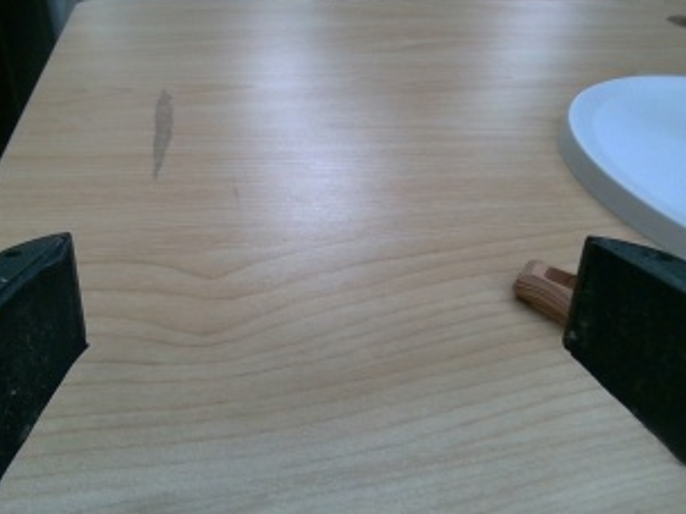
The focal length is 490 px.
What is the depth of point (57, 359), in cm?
8.3
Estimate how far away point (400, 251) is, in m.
0.19
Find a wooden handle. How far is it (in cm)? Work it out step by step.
Position in the image: (542, 285)
Endpoints: (536, 309), (556, 269)
Span in the image = sqrt((556 - 536)**2 + (309 - 269)**2) = 45 px
Real span ~ 1.5 cm
Distance from the camera = focal length * real span / span in the image = 490 * 1.5 / 45 = 16.3 cm
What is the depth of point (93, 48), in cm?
33.3
